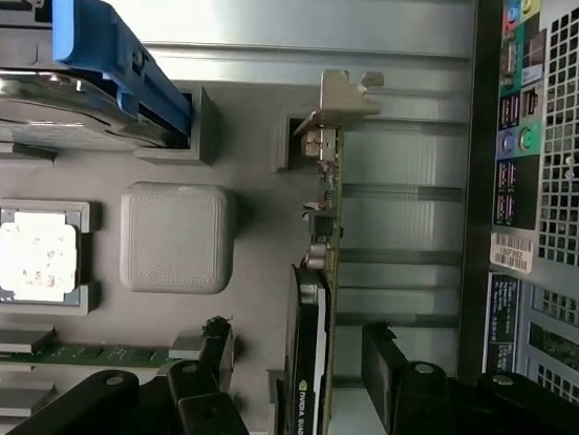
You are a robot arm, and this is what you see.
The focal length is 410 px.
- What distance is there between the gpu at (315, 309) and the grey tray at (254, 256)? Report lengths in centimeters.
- roughly 8 cm
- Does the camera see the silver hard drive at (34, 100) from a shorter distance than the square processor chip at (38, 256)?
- yes
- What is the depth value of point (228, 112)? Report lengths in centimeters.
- roughly 24 cm
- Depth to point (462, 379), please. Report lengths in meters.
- roughly 0.25 m
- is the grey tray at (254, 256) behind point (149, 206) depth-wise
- yes
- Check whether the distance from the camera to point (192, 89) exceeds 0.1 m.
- yes
